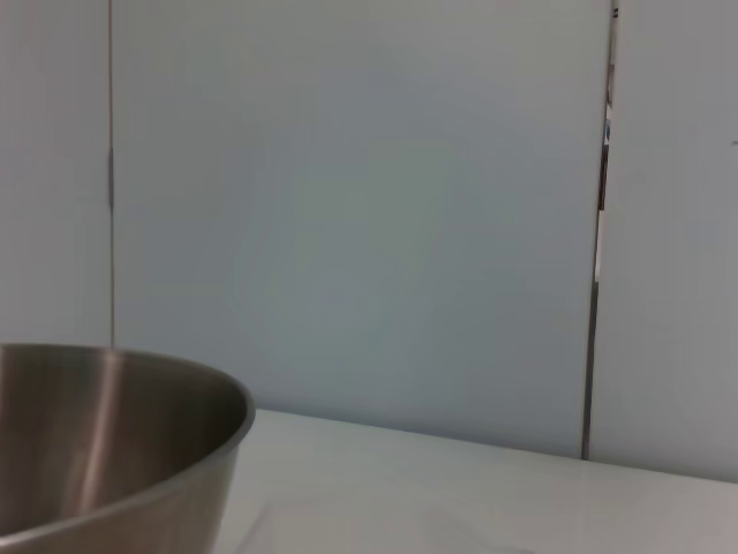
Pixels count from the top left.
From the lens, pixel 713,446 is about 0.450 m away.
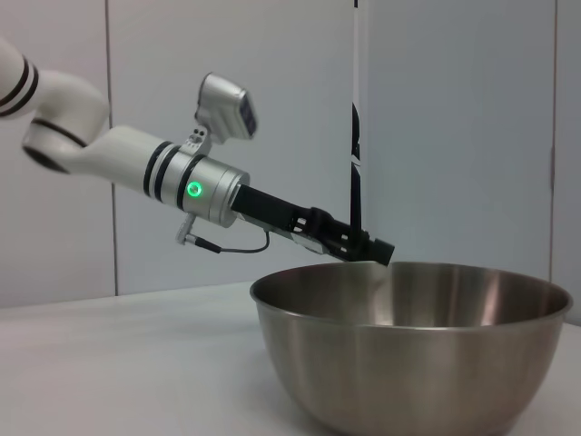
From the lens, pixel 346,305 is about 0.509 m away.
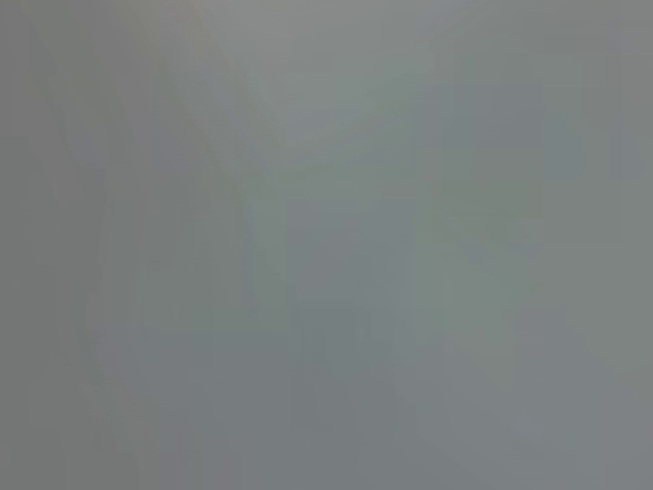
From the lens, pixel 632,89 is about 0.478 m away.
